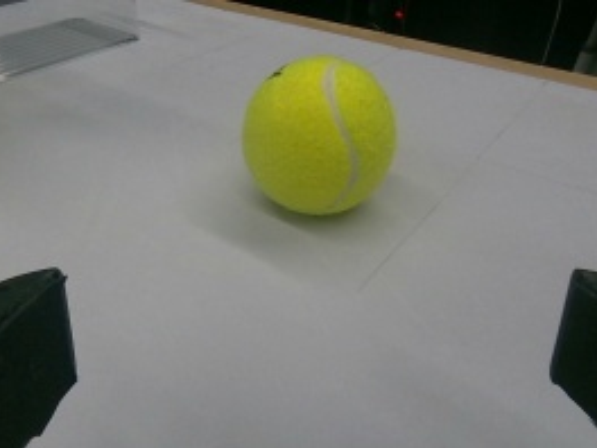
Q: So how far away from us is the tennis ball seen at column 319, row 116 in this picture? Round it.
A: roughly 7in
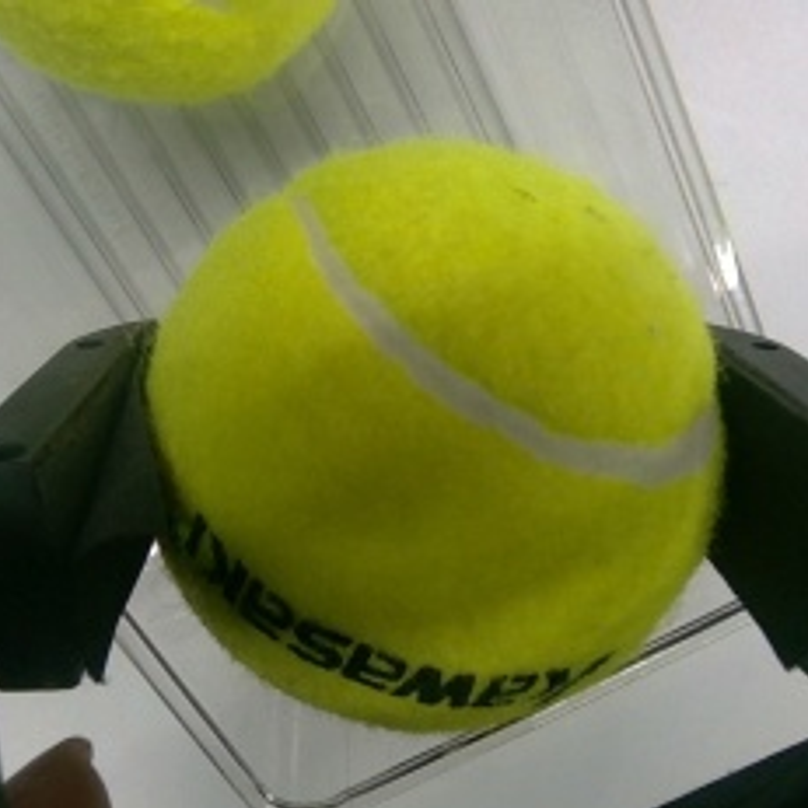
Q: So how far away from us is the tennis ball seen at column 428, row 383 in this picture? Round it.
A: roughly 3in
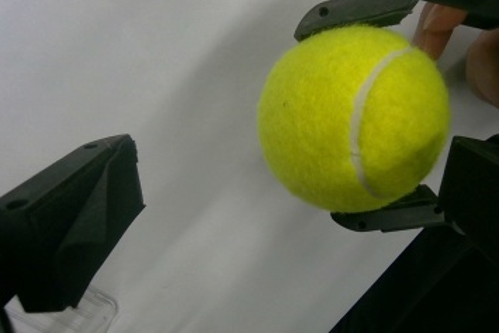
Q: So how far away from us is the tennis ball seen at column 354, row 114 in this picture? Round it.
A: roughly 3in
